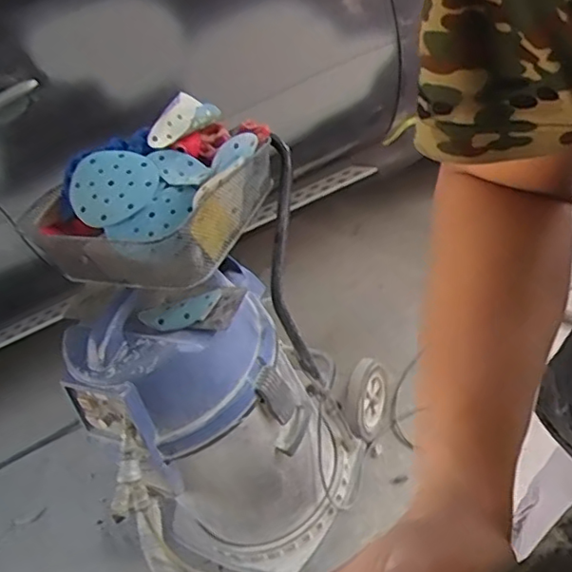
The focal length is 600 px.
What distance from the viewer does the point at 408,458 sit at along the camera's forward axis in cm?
139.4

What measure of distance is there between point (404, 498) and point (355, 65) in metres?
1.050

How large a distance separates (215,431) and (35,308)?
1078 mm

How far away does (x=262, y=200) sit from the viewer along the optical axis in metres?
1.045

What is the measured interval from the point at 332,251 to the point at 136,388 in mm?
1014

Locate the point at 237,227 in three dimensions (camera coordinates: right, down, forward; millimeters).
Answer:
(-79, -95, 975)

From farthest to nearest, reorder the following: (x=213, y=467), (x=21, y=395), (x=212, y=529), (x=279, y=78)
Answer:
(x=21, y=395) > (x=279, y=78) > (x=212, y=529) > (x=213, y=467)

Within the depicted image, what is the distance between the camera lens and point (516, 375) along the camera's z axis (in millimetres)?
321

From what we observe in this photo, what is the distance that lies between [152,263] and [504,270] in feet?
2.074

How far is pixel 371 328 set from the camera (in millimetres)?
1715

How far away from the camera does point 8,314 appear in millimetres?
1810

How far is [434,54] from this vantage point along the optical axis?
29.3cm

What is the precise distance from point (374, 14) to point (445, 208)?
4.233 feet

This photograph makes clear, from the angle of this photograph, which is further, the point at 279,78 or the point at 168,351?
the point at 279,78

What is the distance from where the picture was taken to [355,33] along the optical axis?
1.495 metres

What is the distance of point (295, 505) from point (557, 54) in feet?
3.549

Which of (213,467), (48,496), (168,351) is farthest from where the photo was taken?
(48,496)

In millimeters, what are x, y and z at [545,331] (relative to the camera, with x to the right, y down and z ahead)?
(147, 25, 340)

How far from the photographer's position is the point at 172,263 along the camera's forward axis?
2.909 feet

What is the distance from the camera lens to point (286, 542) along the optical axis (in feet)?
4.058

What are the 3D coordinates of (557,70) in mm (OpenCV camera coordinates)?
(127, -101, 283)

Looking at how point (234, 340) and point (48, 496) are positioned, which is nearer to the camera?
point (234, 340)
